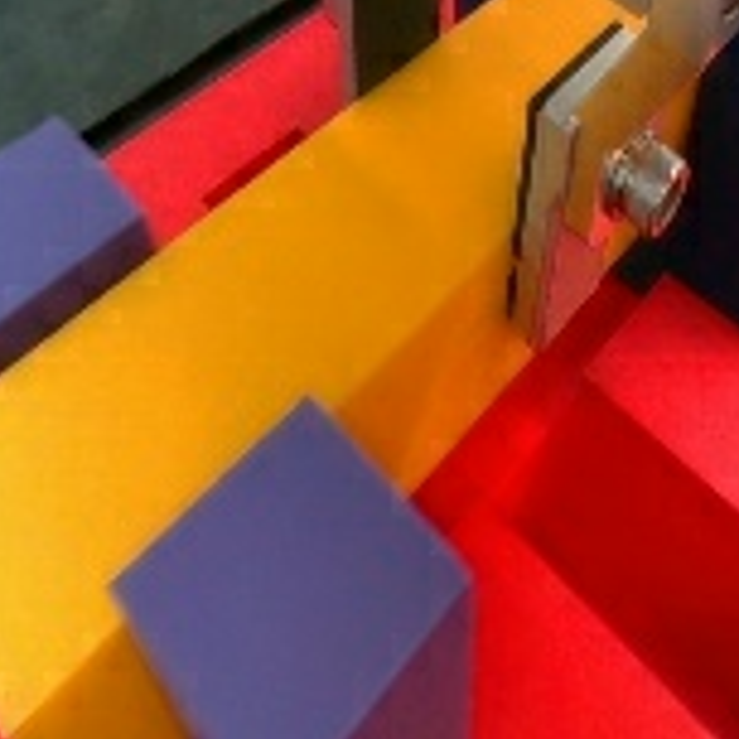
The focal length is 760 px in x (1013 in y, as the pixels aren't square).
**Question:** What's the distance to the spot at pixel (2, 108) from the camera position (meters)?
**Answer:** Depth: 0.298 meters.

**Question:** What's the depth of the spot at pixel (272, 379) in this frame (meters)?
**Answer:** 0.108 meters or so.

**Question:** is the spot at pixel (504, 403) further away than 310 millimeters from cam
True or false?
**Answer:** false

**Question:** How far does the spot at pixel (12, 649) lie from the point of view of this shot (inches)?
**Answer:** Close to 3.5 inches.

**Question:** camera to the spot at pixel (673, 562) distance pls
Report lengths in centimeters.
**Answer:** 17.0 centimeters.

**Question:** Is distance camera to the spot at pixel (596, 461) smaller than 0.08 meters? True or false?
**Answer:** false

